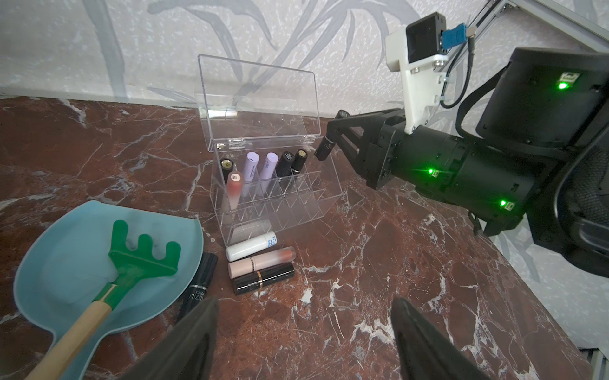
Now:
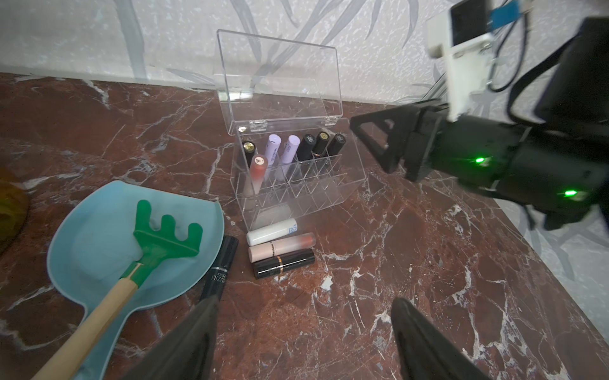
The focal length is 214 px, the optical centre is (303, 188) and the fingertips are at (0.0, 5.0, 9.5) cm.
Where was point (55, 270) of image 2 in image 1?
[23, 296]
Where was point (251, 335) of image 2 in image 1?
[230, 353]
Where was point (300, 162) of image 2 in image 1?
[279, 178]
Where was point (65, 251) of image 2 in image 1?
[34, 276]
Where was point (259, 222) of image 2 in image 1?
[236, 237]
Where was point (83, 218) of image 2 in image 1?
[55, 241]
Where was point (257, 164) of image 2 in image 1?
[233, 180]
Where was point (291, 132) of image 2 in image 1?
[270, 149]
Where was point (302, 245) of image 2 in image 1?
[282, 259]
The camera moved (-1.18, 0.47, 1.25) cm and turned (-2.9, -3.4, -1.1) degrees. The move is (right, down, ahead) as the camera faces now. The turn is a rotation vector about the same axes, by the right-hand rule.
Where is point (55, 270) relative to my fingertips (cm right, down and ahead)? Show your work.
Match in image 1: (23, 296)
Lens distortion: small
With the camera's turn undone = (23, 296) rotated by (2.9, 3.4, 1.1) degrees = (59, 271)
Parallax in x = 59 - 55 = 4 px, too small to triangulate
Estimated depth ~ 18.9 cm
Right of the camera ~ -22.0 cm
Down from the camera ~ 6.8 cm
From the fingertips = (right, down, depth) - fingertips = (-22.0, 6.8, 18.9) - (0.0, 5.0, 9.5) = (-22.0, 1.8, 9.4) cm
Between the fingers? no
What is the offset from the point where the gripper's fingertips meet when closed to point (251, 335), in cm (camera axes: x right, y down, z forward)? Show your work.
Match in image 1: (230, 353)
Lens distortion: small
With the camera's turn undone = (230, 353) rotated by (2.9, 3.4, 1.1) degrees = (243, 332)
Parallax in x = 243 - 251 = -8 px, too small to triangulate
Estimated depth ~ 23.2 cm
Right of the camera ~ -5.6 cm
Down from the camera ~ 15.0 cm
From the fingertips = (right, down, depth) - fingertips = (-5.6, 15.0, 23.2) - (0.0, 5.0, 9.5) = (-5.6, 10.0, 13.7) cm
Between the fingers? no
